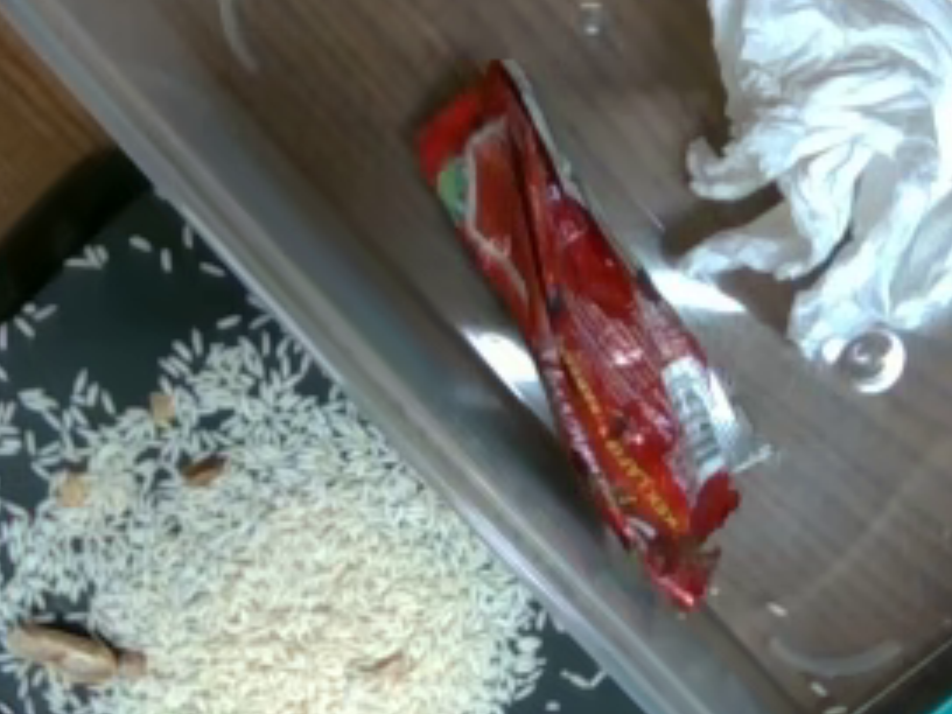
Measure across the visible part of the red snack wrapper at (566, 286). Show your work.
Actual span ~ 13.0 cm
Edges: (456, 97), (710, 533)
Span in pixels = sqrt((710 - 456)**2 + (533 - 97)**2) = 505 px
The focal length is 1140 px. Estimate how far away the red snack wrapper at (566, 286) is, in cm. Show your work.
Distance from the camera = focal length * actual span / span in pixels = 1140 * 13.0 / 505 = 29.3 cm
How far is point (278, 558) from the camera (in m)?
0.311
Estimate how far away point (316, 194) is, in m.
0.293
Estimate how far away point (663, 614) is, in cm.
27.6
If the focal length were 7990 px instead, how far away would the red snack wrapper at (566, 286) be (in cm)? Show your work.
Distance from the camera = focal length * actual span / span in pixels = 7990 * 13.0 / 505 = 205.7 cm
